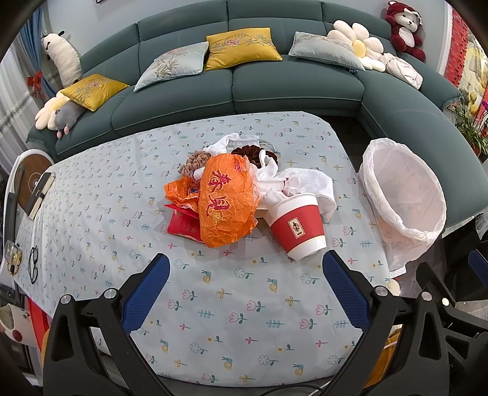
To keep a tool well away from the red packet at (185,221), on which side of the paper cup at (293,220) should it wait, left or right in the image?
right
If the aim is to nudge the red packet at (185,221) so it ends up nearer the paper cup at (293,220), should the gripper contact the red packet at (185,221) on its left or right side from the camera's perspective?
left
